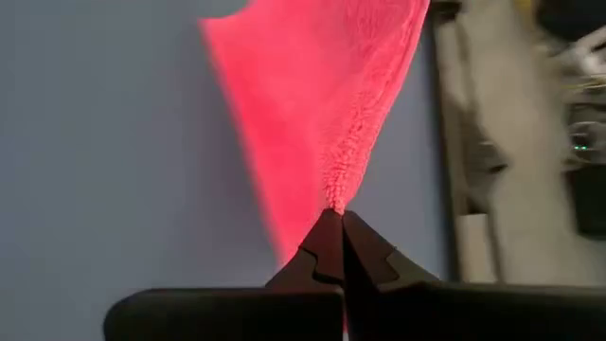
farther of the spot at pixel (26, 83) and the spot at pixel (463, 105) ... spot at pixel (463, 105)
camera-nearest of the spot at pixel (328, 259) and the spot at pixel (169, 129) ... spot at pixel (328, 259)
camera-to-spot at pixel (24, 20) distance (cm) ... 28.3
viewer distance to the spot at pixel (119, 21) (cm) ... 31.9
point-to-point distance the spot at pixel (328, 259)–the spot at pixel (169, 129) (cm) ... 28.9
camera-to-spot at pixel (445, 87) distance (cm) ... 46.1
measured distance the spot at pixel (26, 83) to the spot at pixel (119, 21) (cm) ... 10.8
